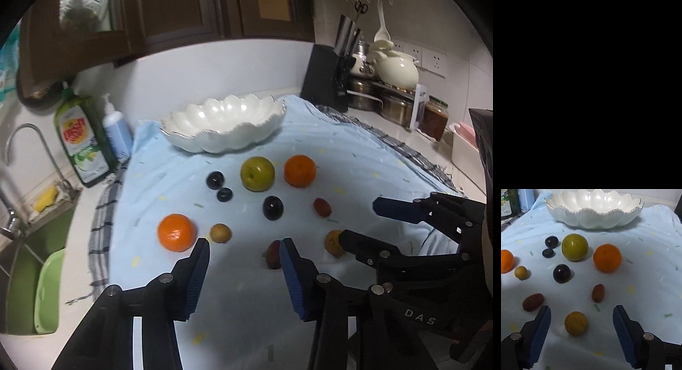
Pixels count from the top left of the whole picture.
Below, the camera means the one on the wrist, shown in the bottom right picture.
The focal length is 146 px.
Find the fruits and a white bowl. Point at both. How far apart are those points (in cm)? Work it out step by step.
Fruits: at (574, 247), depth ≈ 23.9 cm
White bowl: at (594, 212), depth ≈ 28.2 cm
Offset across the image ≈ 8.8 cm
Depth offset = 28.2 - 23.9 = 4.3 cm
Distance = √(offset across the image² + depth offset²) = √(8.8² + 4.3²) = 9.8 cm
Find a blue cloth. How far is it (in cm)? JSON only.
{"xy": [662, 276], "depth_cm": 22.3}
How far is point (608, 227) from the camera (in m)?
0.33
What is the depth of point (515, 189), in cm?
43.1
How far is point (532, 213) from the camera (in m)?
0.47
